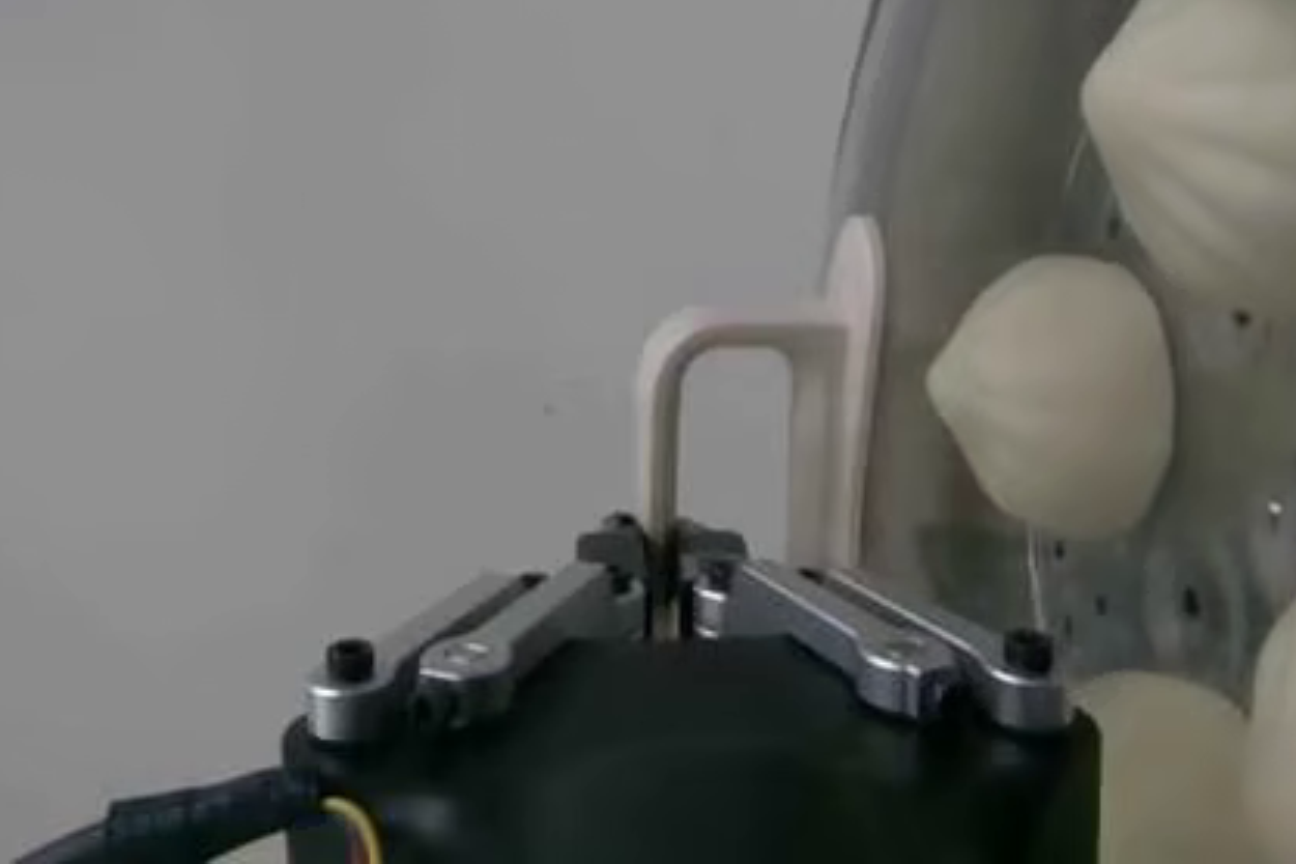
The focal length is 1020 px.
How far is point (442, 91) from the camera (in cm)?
47.6
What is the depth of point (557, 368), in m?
0.507
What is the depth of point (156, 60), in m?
0.472
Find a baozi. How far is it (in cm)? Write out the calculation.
Pixel: (1052, 374)
Endpoints: (967, 457), (1165, 345)
Apparent size = sqrt((1165 - 967)**2 + (457 - 345)**2) = 227 px
Actual size ~ 5.9 cm
Distance = focal length * actual size / apparent size = 1020 * 5.9 / 227 = 26.5 cm
